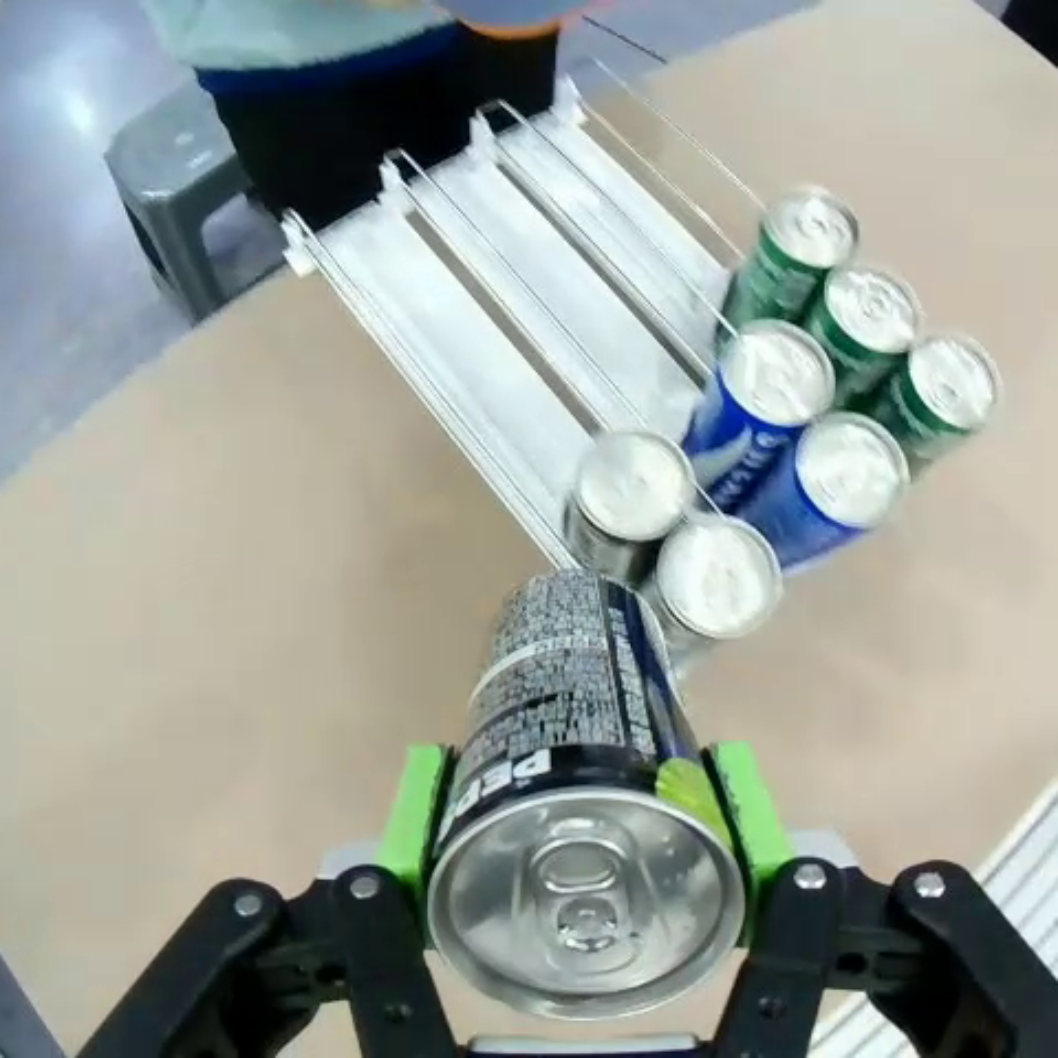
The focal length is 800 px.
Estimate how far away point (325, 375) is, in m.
0.479
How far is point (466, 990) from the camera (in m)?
0.388
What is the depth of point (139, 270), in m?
1.459
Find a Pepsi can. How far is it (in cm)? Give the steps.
Position in the image: (834, 486)
Edge pixels: (792, 446), (862, 531)
Apparent size = sqrt((862 - 792)^2 + (531 - 446)^2) = 110 px
Actual size: about 4.8 cm
Distance from the camera = focal length * actual size / apparent size = 800 * 4.8 / 110 = 34.9 cm
